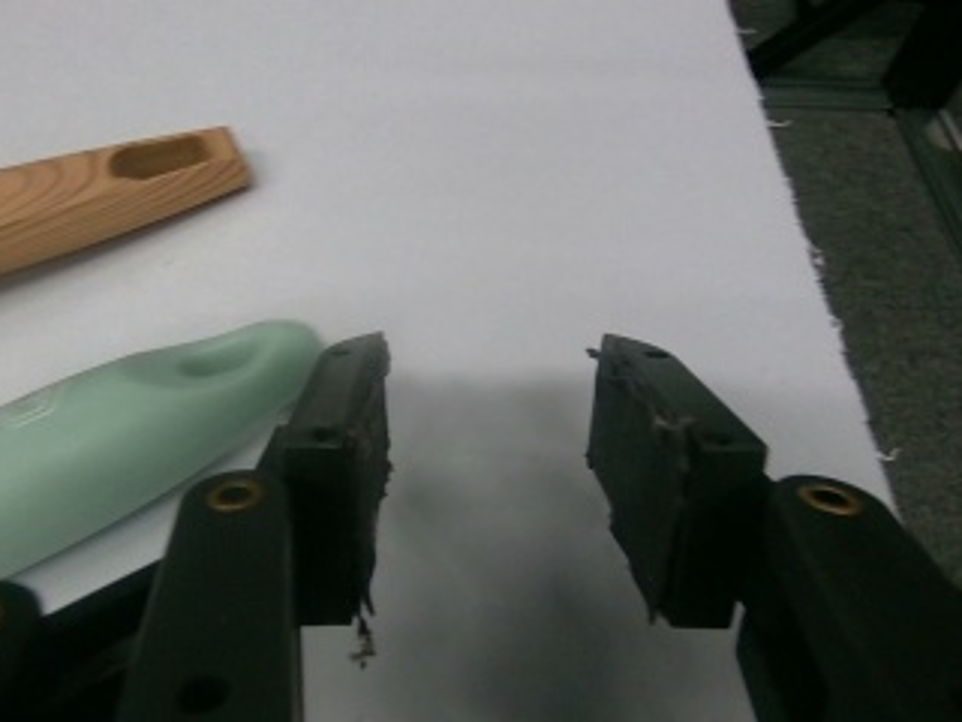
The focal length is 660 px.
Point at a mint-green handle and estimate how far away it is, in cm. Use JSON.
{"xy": [34, 473], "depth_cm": 11.0}
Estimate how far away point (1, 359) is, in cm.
13.9
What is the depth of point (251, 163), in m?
0.169
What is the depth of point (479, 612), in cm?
11.3
